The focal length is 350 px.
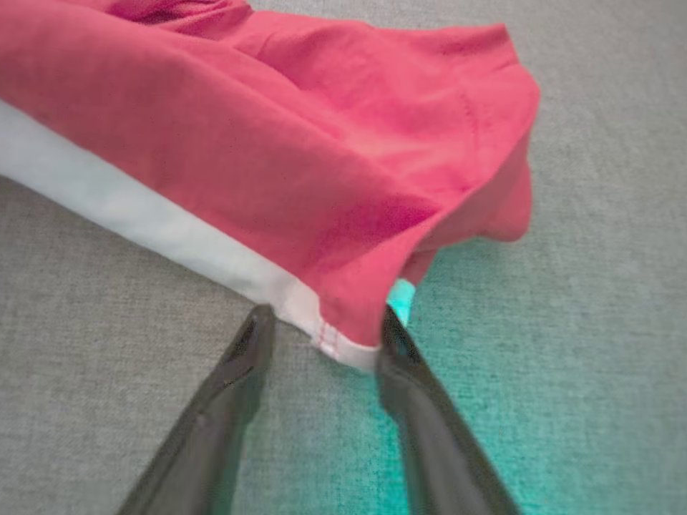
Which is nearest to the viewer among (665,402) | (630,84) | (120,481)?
(120,481)

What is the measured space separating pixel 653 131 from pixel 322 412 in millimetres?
178

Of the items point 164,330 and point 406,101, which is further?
point 406,101

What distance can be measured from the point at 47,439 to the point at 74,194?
7.3cm

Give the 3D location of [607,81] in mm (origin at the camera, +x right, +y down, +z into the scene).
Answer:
(121, -81, 172)

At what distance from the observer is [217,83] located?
9.4 cm

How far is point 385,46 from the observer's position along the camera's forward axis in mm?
133

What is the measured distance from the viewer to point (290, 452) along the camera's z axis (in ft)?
0.292

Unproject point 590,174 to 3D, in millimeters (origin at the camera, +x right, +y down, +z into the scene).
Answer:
(93, -31, 141)

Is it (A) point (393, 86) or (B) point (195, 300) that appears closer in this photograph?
(B) point (195, 300)

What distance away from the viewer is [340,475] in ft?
0.290

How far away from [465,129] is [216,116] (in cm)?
7.8

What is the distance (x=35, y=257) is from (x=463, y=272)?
13.7 centimetres

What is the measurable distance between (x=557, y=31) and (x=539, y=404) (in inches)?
7.41

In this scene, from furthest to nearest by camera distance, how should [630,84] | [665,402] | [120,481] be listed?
[630,84], [665,402], [120,481]

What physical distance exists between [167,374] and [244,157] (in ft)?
0.215

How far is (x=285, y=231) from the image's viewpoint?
0.110 meters

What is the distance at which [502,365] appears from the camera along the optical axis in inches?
4.13

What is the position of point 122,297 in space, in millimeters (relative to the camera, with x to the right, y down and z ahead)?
(-67, 12, 101)

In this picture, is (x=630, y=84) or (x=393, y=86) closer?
(x=393, y=86)

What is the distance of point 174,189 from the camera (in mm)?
108

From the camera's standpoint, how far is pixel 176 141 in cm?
10.0

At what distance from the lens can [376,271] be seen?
95 mm
